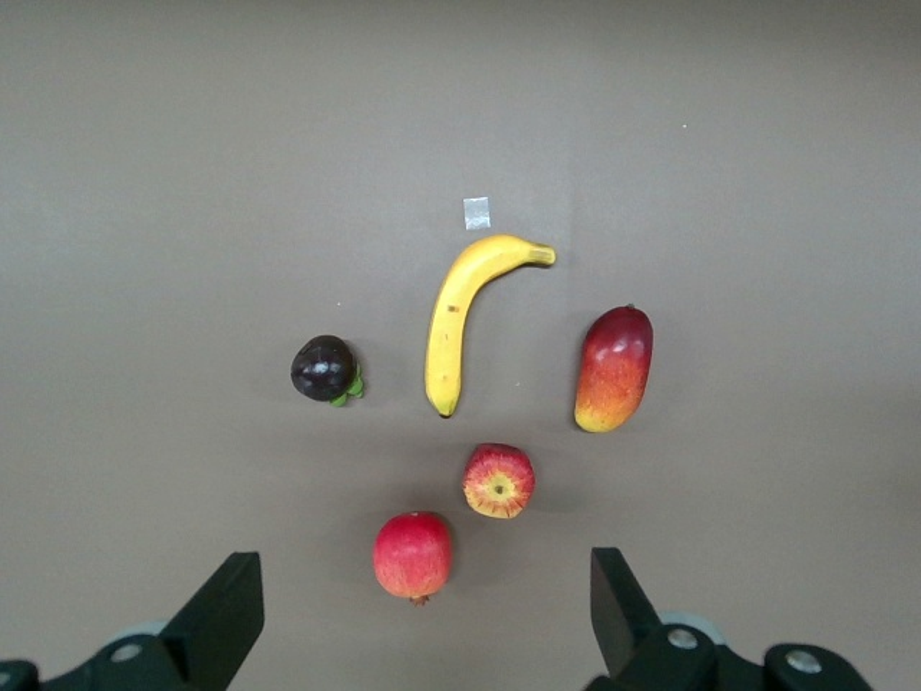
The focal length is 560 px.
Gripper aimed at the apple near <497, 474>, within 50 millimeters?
No.
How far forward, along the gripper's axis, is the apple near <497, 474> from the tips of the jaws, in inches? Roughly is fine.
13 inches.
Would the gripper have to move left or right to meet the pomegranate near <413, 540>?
Left.
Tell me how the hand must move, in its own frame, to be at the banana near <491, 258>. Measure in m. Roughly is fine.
You'd move 0.03 meters right, 0.12 meters up and 0.36 meters forward.
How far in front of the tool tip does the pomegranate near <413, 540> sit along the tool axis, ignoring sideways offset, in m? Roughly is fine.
0.34 meters.
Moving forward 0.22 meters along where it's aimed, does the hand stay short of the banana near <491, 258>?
Yes.
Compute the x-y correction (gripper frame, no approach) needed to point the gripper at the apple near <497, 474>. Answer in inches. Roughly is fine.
Aligning the claw with the apple near <497, 474> in the gripper's frame takes 2 inches right and 3 inches down.
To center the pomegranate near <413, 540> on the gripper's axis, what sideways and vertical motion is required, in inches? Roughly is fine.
1 inch left and 6 inches down.
